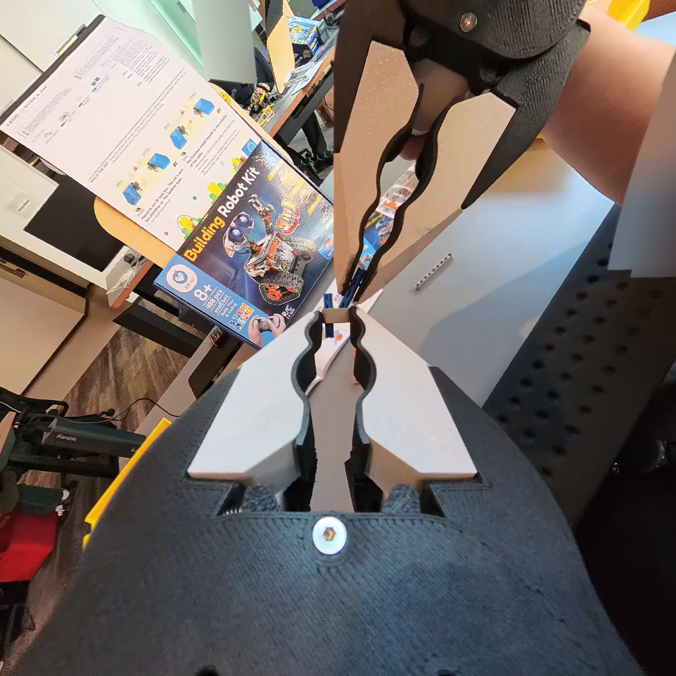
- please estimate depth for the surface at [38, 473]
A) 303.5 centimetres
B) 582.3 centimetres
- A) 303.5 centimetres
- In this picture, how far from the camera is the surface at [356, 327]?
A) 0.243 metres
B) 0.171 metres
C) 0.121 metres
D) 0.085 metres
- C) 0.121 metres
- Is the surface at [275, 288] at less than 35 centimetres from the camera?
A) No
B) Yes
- A) No
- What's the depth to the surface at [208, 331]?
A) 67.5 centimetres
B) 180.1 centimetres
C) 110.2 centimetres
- B) 180.1 centimetres
